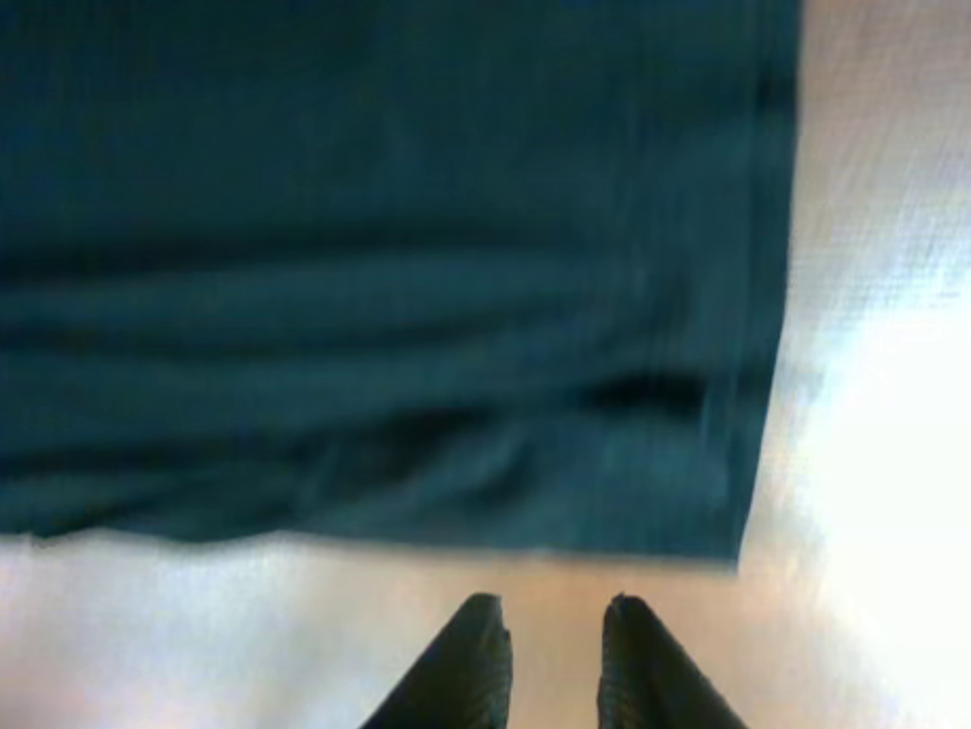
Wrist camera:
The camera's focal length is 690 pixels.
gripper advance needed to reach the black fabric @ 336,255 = 114 millimetres
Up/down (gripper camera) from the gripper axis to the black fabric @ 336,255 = Up
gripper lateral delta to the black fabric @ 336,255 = 60 millimetres left
